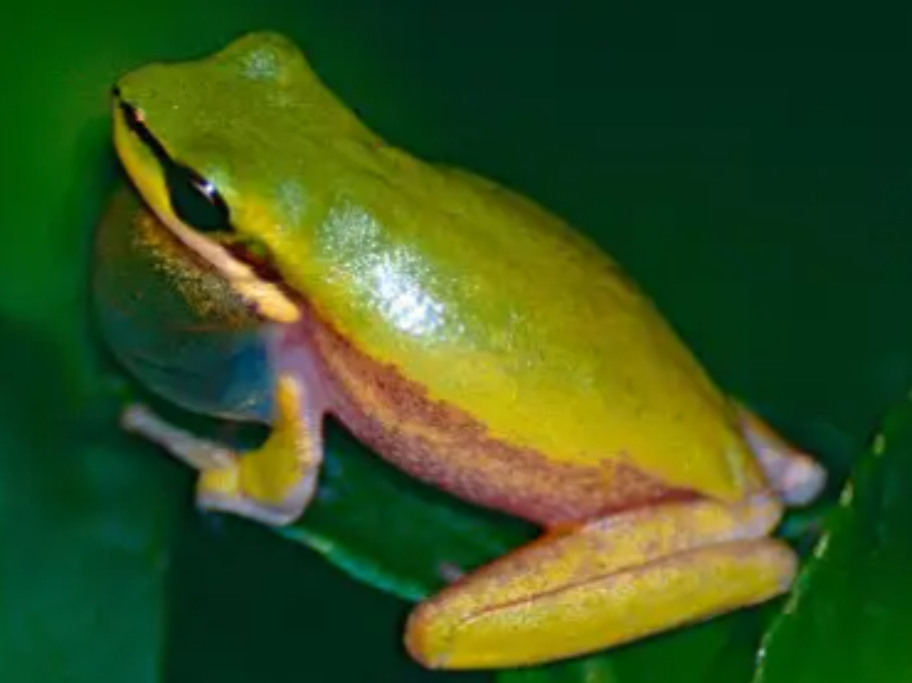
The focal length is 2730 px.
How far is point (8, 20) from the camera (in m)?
0.092
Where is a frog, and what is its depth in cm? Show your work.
Location: (427, 363)
Opposite edges: (112, 136), (767, 600)
Span in the image = √((767 − 112)² + (600 − 136)²) = 803 px
Real span ≈ 2.4 cm
Depth = focal length × real span ÷ span in the image = 2730 × 2.4 ÷ 803 = 8.2 cm
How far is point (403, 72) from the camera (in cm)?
9.8
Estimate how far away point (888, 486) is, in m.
0.075
